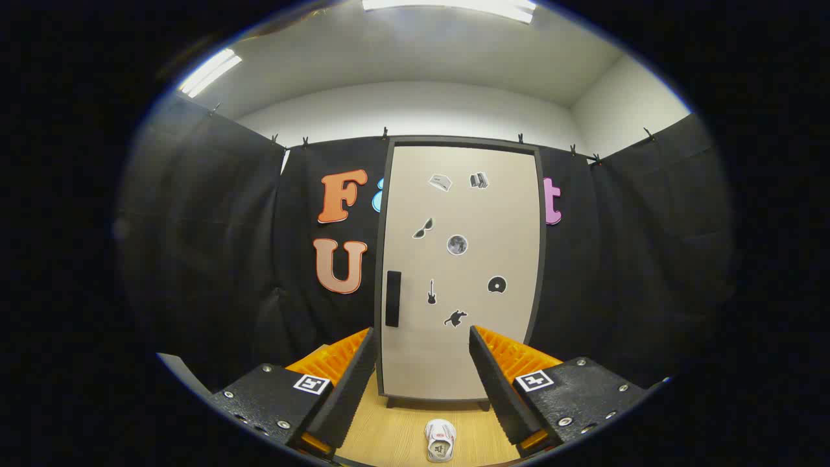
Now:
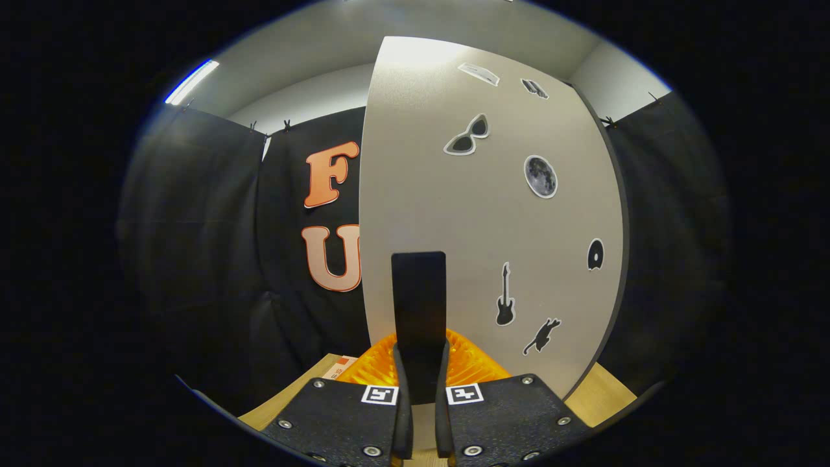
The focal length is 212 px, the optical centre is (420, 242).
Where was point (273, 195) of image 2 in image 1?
[290, 207]
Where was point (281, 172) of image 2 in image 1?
[298, 186]
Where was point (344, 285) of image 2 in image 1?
[345, 288]
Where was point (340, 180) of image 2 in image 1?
[349, 203]
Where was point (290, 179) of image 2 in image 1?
[306, 194]
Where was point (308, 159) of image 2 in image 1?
[324, 180]
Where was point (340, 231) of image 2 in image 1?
[346, 245]
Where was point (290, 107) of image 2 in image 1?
[306, 120]
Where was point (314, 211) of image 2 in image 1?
[326, 225]
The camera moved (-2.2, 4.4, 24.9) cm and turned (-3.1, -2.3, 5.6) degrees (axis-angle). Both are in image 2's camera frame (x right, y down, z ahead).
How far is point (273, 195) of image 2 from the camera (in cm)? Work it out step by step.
In image 1: (290, 207)
Lens distortion: too large to triangulate
Estimated depth ≈ 83.8 cm
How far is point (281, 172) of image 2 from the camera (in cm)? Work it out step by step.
In image 1: (298, 186)
Lens distortion: too large to triangulate
Estimated depth ≈ 85.1 cm
